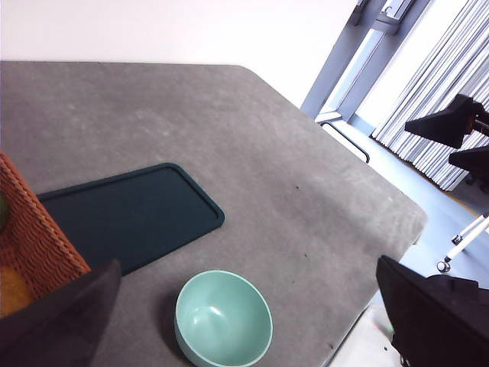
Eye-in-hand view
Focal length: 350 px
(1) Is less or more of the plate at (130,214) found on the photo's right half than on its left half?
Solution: less
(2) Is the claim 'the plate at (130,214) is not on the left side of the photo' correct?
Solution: no
